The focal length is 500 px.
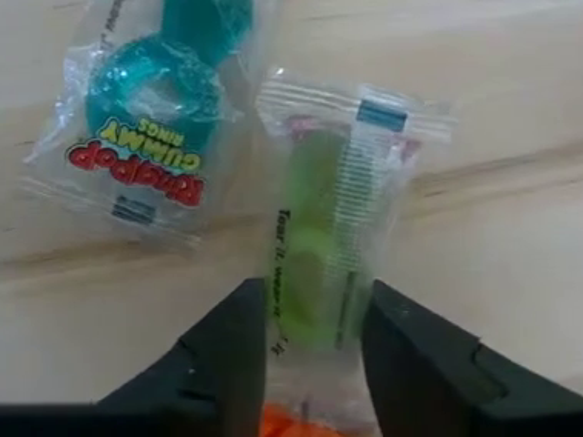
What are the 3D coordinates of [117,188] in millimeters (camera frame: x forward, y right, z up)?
(102, -36, 6)

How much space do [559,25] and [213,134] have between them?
0.261 feet

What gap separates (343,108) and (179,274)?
50mm

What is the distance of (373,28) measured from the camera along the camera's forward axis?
0.347 feet

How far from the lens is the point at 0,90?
9.8 centimetres

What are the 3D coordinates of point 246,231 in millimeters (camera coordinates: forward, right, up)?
(109, -10, -3)

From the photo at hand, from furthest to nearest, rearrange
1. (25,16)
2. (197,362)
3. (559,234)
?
1. (559,234)
2. (25,16)
3. (197,362)

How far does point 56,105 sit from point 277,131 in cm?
4.6

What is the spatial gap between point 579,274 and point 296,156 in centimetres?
7.5

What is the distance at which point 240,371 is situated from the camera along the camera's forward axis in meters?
0.068

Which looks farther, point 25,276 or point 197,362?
point 25,276

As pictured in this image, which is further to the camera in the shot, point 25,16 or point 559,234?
point 559,234

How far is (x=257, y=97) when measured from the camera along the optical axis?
10.5cm

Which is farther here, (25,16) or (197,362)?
(25,16)

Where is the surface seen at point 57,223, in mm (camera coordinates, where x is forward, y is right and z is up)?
(103, -50, -1)

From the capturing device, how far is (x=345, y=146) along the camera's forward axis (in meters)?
0.095

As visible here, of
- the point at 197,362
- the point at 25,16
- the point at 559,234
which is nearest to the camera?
the point at 197,362

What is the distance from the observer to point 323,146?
0.315 feet

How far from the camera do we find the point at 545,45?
11.1cm

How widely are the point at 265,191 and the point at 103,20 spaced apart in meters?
0.048

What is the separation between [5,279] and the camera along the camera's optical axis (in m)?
0.104

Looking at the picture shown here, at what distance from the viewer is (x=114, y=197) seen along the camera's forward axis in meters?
0.103

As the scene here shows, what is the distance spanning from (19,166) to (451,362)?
90mm
